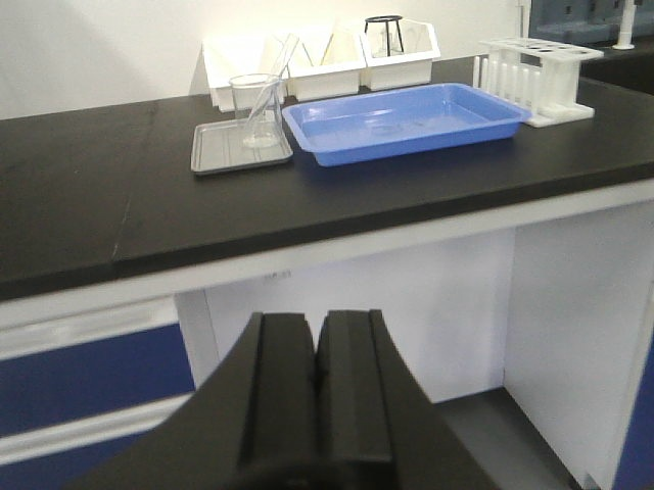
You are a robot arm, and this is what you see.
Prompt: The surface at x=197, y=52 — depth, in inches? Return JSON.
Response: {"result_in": 44.9}

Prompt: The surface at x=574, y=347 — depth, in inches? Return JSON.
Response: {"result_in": 37.2}

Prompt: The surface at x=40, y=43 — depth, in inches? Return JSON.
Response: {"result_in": 42.0}

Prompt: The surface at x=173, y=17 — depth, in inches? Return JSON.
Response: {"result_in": 43.2}

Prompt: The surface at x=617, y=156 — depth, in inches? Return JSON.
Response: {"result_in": 24.3}

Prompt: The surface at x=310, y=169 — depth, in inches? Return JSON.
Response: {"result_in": 26.6}

